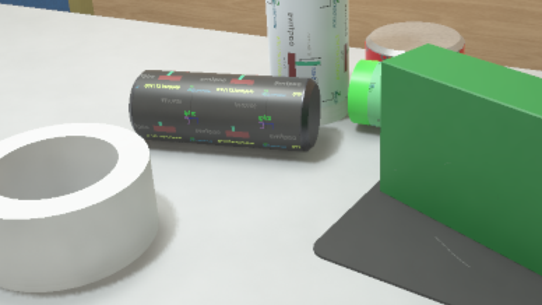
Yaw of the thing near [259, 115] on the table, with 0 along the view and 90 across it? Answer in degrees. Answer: 74
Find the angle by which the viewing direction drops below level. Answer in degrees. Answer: 29
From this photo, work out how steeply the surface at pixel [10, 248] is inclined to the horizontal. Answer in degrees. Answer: 90
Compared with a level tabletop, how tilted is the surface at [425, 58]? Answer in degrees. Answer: 0
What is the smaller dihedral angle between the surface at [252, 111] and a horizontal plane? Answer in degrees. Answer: 63
